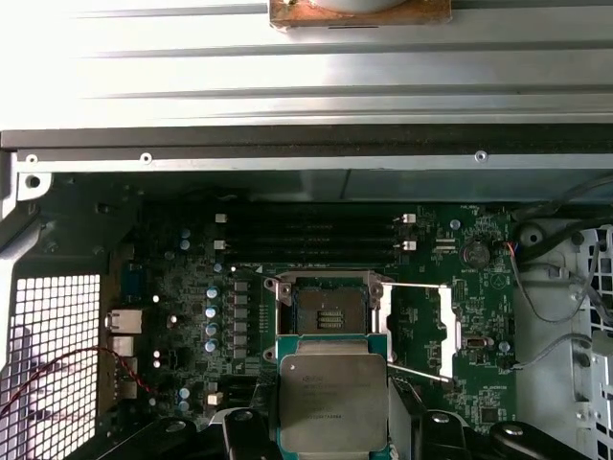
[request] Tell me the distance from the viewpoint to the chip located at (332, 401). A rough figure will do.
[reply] 150 millimetres.
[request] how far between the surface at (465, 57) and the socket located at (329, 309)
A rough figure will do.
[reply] 245 millimetres.
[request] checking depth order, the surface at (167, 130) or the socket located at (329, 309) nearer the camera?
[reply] The surface at (167, 130).
